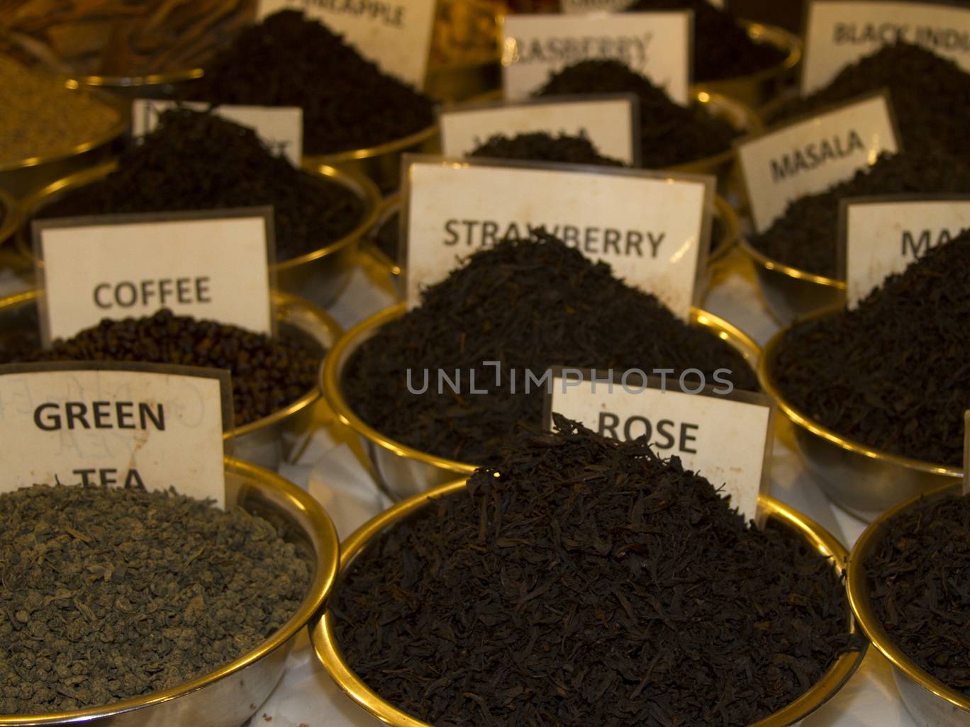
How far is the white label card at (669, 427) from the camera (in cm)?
80.5
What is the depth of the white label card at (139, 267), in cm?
91.5
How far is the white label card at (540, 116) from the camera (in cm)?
101.5
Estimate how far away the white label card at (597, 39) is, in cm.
113.3
